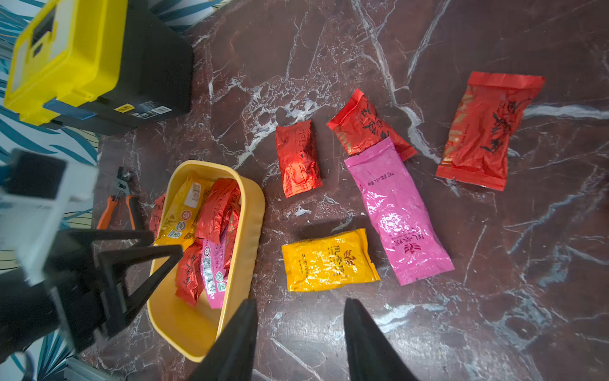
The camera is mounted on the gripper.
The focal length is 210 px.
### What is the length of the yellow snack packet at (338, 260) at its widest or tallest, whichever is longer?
approximately 10.4 cm

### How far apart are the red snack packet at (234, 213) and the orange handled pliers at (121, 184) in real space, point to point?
approximately 40.9 cm

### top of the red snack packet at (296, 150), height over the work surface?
approximately 3.3 cm

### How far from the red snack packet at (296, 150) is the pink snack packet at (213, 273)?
approximately 20.5 cm

